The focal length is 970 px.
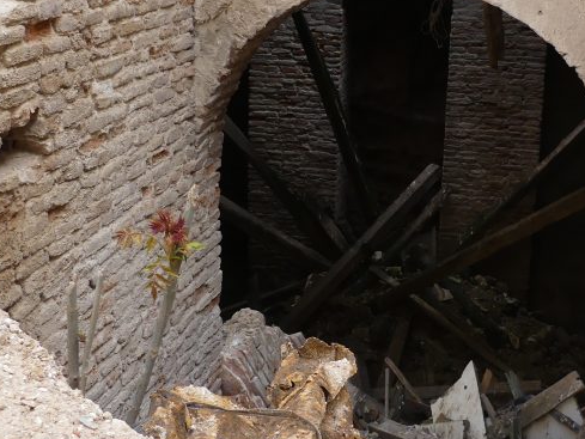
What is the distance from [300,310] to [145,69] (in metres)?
3.79

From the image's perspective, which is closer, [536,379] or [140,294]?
[140,294]

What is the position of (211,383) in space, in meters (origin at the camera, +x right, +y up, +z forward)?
(-0.39, -0.79, 4.76)

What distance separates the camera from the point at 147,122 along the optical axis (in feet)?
14.7

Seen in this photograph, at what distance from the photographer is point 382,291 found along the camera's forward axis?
838 centimetres

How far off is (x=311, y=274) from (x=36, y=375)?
6425 millimetres

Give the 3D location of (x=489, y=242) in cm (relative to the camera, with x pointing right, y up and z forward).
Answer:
(154, -18, 747)

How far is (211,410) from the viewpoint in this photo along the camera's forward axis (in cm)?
300

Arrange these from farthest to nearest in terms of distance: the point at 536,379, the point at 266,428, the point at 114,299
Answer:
the point at 536,379
the point at 114,299
the point at 266,428

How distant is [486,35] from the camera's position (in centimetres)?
779

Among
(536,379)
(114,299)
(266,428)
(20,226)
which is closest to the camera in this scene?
(266,428)

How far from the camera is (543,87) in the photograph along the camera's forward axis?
26.7 ft

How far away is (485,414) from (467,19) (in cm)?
325

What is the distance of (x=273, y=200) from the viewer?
8.62 meters

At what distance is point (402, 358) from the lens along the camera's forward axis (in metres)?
8.21

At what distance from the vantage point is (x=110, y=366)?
4.26 metres

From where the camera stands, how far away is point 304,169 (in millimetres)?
8374

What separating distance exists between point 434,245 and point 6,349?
656cm

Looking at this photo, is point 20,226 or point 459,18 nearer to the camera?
point 20,226

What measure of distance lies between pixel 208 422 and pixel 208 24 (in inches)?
96.4

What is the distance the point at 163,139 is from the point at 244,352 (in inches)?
45.5

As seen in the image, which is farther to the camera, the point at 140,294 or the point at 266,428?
the point at 140,294

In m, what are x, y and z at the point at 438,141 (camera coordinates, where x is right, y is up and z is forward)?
(1.53, 0.81, 10.00)
